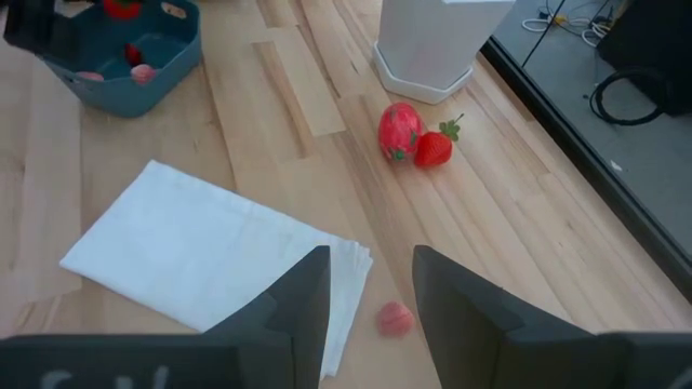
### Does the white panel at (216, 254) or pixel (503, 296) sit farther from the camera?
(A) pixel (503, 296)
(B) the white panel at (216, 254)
(B) the white panel at (216, 254)

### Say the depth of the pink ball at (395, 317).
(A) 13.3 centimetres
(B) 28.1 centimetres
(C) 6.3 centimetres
(B) 28.1 centimetres

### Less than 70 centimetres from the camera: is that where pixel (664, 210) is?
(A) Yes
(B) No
(B) No

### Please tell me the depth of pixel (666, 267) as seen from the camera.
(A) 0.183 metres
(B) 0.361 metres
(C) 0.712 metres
(B) 0.361 metres

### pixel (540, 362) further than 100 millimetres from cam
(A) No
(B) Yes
(A) No

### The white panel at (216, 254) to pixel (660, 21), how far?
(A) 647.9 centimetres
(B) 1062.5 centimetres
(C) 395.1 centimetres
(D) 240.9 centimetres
(D) 240.9 centimetres

